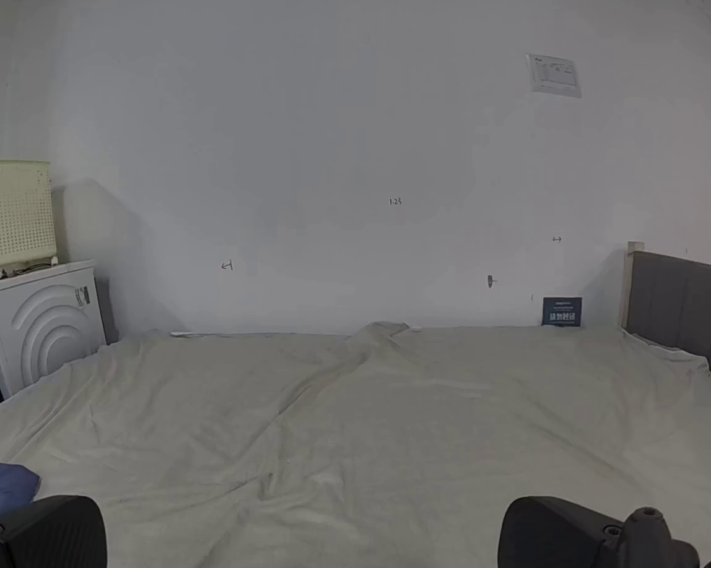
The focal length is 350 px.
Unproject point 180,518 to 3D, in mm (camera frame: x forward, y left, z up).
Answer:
(357, 225, -312)

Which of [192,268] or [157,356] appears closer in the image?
[157,356]

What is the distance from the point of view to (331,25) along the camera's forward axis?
112.5 centimetres

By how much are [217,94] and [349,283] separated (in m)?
0.903

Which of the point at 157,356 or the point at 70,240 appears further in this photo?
the point at 70,240

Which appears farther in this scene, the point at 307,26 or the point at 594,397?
the point at 307,26

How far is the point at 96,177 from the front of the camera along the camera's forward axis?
1.269m

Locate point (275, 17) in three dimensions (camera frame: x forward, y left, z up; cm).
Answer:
(112.5, 26.2, 106.8)

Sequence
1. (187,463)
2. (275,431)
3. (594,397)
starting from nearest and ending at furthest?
(187,463), (275,431), (594,397)

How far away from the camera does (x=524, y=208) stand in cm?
119.7

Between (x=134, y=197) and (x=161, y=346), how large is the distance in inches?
27.14

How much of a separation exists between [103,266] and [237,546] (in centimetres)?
148.6

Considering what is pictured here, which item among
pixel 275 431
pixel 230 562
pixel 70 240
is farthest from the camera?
pixel 70 240

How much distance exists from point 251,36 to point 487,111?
3.043ft

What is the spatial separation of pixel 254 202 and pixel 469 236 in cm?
78.5

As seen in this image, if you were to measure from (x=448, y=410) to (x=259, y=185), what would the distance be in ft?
3.279

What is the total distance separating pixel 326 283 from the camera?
50.40 inches

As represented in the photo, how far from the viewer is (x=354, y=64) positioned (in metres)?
1.151

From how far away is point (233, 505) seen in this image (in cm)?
39.4

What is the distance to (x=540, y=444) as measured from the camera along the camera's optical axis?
20.92 inches

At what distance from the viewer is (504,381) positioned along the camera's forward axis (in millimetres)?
776

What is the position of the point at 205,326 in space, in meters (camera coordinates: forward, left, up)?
(1.339, 0.610, -0.167)

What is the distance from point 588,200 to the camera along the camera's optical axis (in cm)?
116.9
